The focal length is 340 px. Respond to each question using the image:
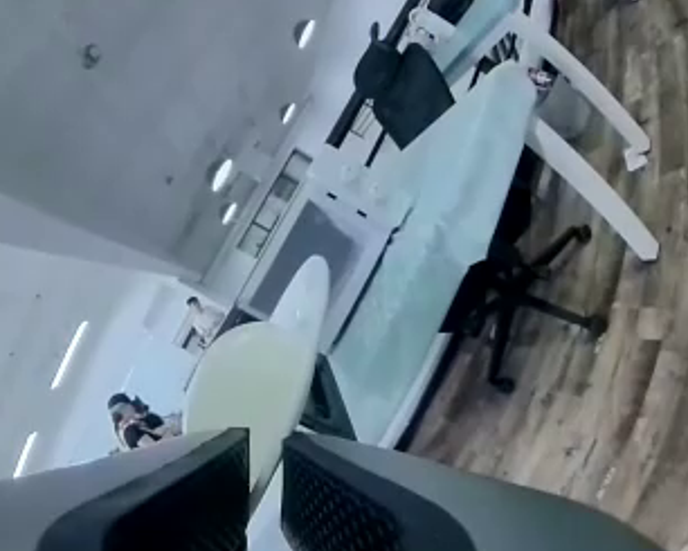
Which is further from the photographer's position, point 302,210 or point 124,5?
point 124,5

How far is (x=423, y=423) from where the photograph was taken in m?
1.523

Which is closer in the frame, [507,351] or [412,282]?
[412,282]

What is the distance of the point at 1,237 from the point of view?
1150mm

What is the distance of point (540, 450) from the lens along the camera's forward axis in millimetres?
959

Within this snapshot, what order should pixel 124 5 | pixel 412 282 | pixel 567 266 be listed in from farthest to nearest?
1. pixel 124 5
2. pixel 567 266
3. pixel 412 282

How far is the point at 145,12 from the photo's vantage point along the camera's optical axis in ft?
7.683

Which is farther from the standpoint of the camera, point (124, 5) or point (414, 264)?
point (124, 5)

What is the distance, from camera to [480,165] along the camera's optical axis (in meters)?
0.667

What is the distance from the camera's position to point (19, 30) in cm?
123.1

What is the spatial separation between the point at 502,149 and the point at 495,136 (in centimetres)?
3.1

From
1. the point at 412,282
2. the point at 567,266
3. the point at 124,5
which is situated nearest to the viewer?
the point at 412,282

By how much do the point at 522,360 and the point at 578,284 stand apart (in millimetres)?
335

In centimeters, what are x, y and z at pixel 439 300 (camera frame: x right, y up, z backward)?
(17.6, -4.5, -63.3)

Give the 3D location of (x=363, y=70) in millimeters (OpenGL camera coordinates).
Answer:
(94, 755, -1166)

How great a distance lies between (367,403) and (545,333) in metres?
0.906

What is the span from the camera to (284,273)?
74.9 centimetres

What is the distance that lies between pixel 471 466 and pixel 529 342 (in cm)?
49.0

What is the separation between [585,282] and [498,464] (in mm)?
679

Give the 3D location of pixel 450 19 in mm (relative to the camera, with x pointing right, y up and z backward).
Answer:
(540, 1163, -1364)

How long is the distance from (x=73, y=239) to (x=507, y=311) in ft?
8.174

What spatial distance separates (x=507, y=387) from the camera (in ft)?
3.938

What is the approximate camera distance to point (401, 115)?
1194 mm
